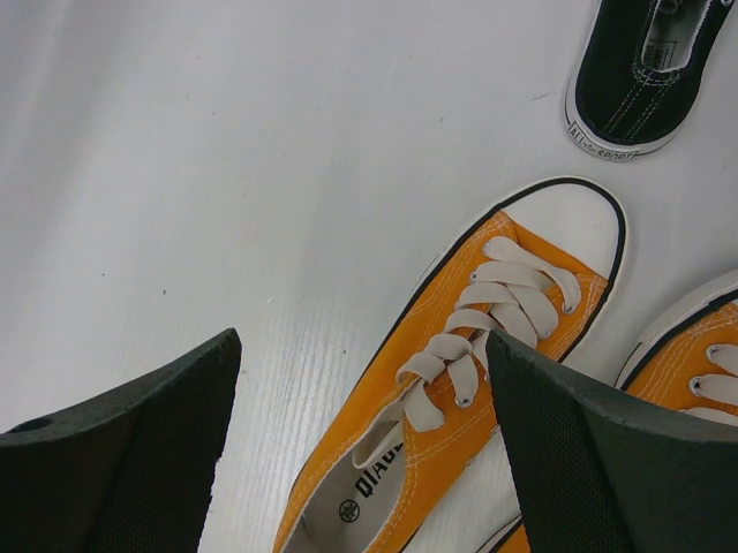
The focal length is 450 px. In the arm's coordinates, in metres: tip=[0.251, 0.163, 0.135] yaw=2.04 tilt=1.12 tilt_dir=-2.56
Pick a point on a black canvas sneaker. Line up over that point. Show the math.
Black canvas sneaker: pixel (634, 85)
Spot straight below the gripper: (398, 356)
Error right in the image ≈ 0.116 m
Error up in the image ≈ 0.117 m
Image right, in the arm's axes = (cos(yaw), sin(yaw)) = (cos(2.04), sin(2.04)) = (-0.452, 0.892)
Image up, in the arm's axes = (-sin(yaw), cos(yaw)) = (-0.892, -0.452)
Move = error right × image right + error up × image up = 0.116 × (-0.452, 0.892) + 0.117 × (-0.892, -0.452) = (-0.157, 0.051) m
New position = tip + move = (0.251, 0.163) + (-0.157, 0.051) = (0.094, 0.214) m
Distance to move = √((-0.157)² + 0.051²) = 0.165 m
Already lined up (within 0.02 m)? 0.165 ≥ 0.02, so no
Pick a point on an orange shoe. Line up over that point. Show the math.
Orange shoe: pixel (532, 271)
Spot straight below the gripper: (398, 356)
Error right in the image ≈ 0.066 m
Error up in the image ≈ 0.037 m
Image right, in the arm's axes = (cos(yaw), sin(yaw)) = (cos(2.04), sin(2.04)) = (-0.452, 0.892)
Image up, in the arm's axes = (-sin(yaw), cos(yaw)) = (-0.892, -0.452)
Move = error right × image right + error up × image up = 0.066 × (-0.452, 0.892) + 0.037 × (-0.892, -0.452) = (-0.063, 0.042) m
New position = tip + move = (0.251, 0.163) + (-0.063, 0.042) = (0.188, 0.205) m
Distance to move = √((-0.063)² + 0.042²) = 0.076 m
Already lined up (within 0.02 m)? 0.076 ≥ 0.02, so no
